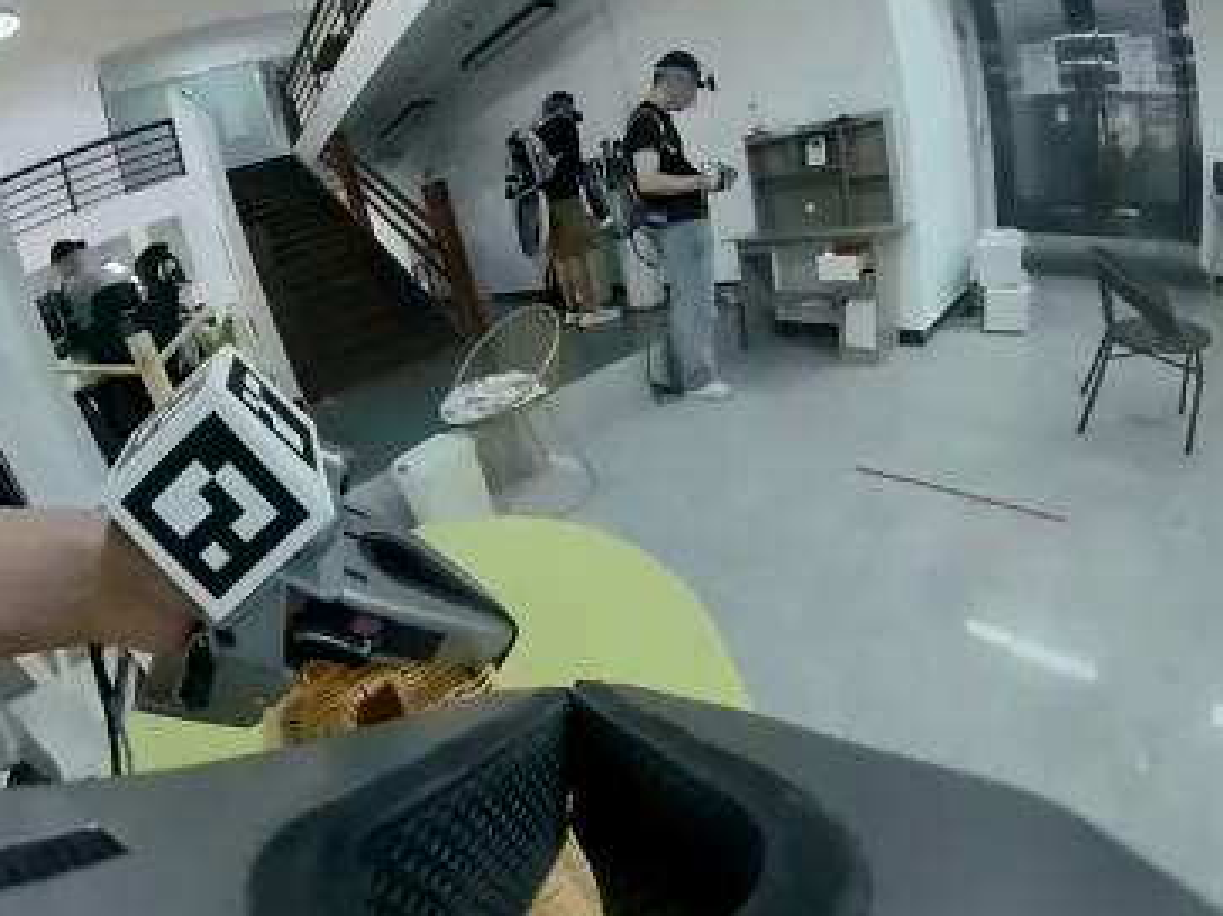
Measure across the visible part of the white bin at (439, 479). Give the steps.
Real size ~ 28.6 cm
Edges: (403, 492), (481, 470)
Size in the image = sqrt((481 - 403)**2 + (492 - 470)**2) = 81 px
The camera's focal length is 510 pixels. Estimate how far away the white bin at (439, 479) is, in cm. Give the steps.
Depth = focal length * real size / size in the image = 510 * 28.6 / 81 = 180.1 cm
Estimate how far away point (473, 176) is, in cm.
512.3
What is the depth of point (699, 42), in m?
2.73
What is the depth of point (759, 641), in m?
1.20
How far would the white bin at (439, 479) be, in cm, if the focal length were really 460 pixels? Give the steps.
Depth = focal length * real size / size in the image = 460 * 28.6 / 81 = 162.4 cm
